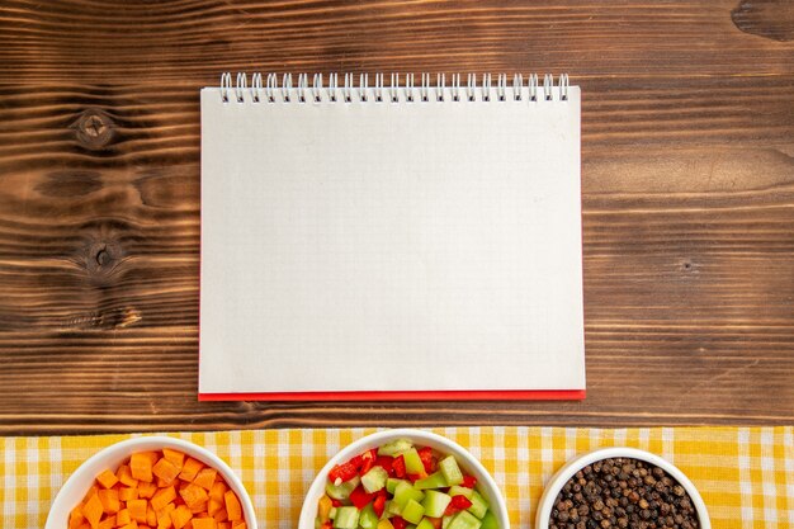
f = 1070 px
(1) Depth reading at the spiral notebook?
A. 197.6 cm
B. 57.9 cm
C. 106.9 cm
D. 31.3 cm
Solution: B.
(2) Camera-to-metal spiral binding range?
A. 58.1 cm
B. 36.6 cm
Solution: A.
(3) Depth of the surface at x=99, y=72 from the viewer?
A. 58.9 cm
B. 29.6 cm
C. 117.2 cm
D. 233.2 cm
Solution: A.
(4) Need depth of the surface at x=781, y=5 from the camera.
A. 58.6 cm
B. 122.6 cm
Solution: A.
